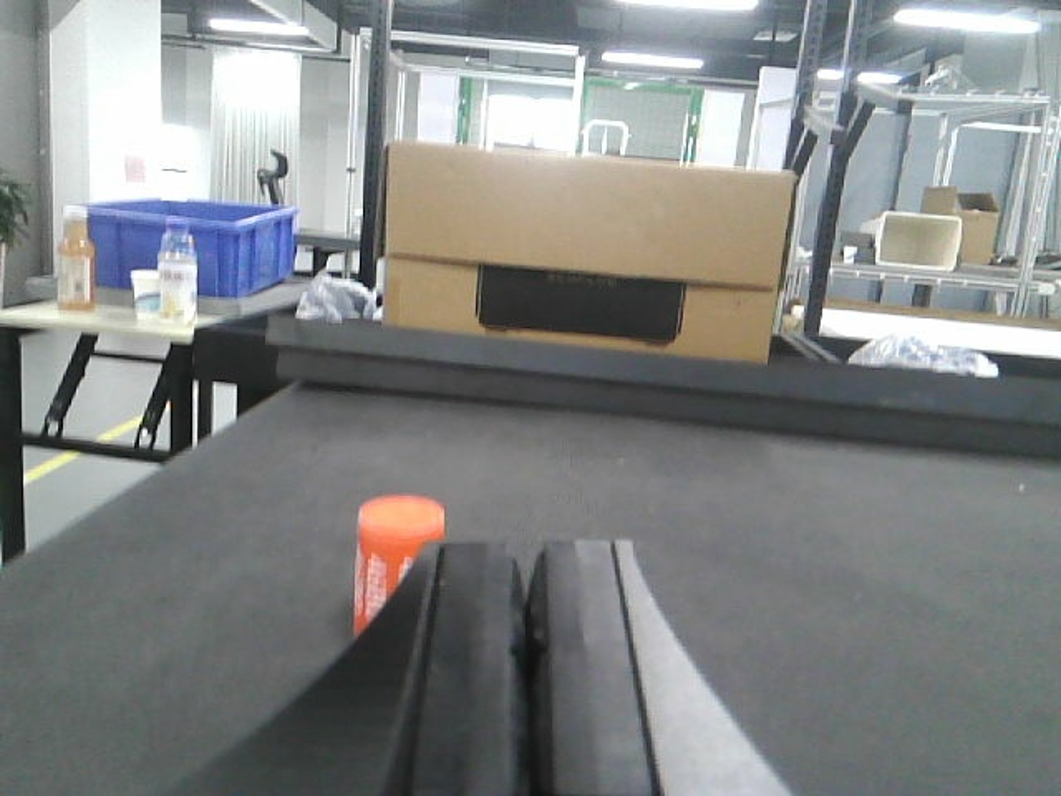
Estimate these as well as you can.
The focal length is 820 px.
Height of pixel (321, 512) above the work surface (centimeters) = 0
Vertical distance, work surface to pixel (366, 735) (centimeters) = 21
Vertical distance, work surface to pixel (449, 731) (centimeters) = 21
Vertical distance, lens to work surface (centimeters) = 26
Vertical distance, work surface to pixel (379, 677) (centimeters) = 21
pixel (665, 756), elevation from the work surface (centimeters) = 21
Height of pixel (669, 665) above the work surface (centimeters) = 21
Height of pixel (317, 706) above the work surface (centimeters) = 21
